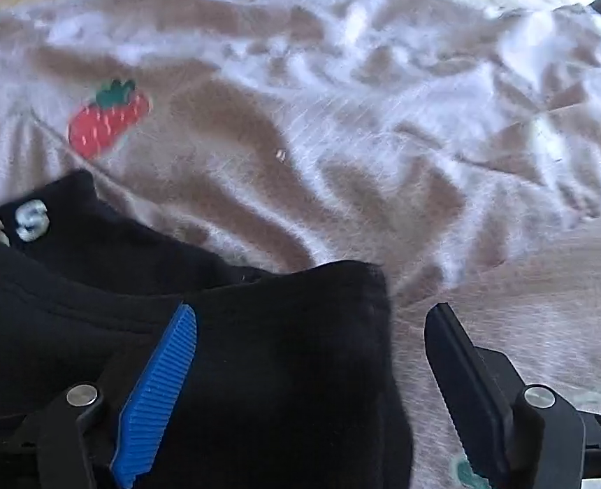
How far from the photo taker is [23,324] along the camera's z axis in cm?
12.5

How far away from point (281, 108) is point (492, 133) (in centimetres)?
12.4

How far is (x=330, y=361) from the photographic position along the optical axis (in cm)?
12.5

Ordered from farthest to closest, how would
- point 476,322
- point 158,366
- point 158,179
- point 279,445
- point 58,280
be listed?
point 158,179 > point 476,322 > point 58,280 > point 279,445 > point 158,366

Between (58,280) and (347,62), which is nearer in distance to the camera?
(58,280)

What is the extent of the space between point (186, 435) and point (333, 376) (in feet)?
0.17

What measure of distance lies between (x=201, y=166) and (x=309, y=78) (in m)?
0.10

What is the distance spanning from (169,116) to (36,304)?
0.14m

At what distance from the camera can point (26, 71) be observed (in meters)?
0.27

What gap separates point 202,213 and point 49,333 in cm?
9.3

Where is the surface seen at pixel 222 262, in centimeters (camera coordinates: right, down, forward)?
(-3.3, 0.8, 17.9)

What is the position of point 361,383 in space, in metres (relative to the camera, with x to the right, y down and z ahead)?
(0.018, 0.041, 0.121)

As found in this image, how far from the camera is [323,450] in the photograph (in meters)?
0.12

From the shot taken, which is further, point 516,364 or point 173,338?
point 516,364

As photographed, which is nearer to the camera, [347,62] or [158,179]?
[158,179]

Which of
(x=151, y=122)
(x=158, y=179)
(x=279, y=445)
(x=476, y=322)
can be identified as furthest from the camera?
(x=151, y=122)

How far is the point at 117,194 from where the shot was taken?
204 millimetres

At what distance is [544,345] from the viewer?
15.7 centimetres

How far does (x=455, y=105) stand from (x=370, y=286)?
16.5cm

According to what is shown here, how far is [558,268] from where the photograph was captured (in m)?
0.17

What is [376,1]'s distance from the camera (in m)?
0.33

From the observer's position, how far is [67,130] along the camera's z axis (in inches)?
9.35

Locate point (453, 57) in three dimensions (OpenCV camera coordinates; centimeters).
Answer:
(11.4, -13.8, 28.3)
